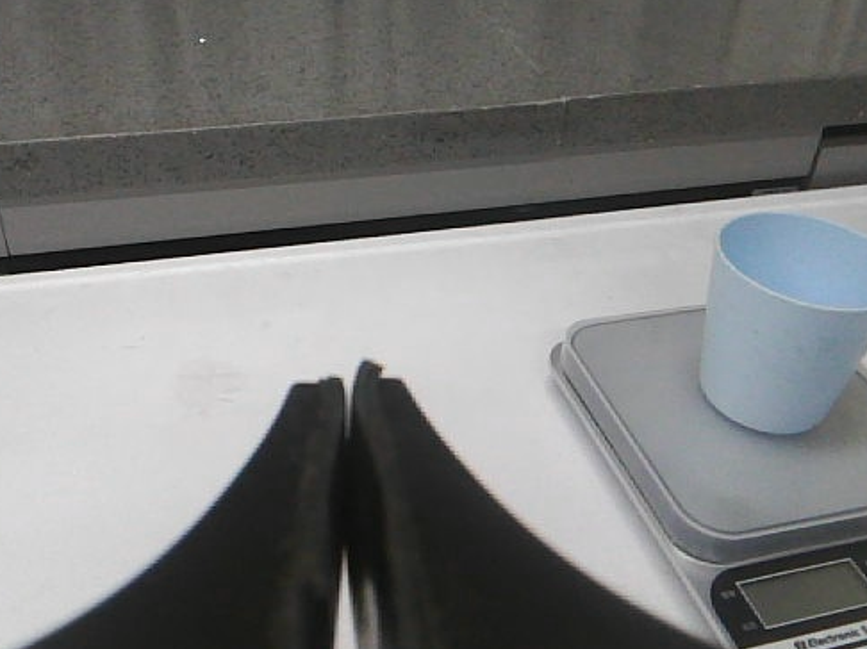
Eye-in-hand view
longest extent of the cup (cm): 9.9
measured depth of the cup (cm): 37.3
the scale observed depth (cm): 36.5
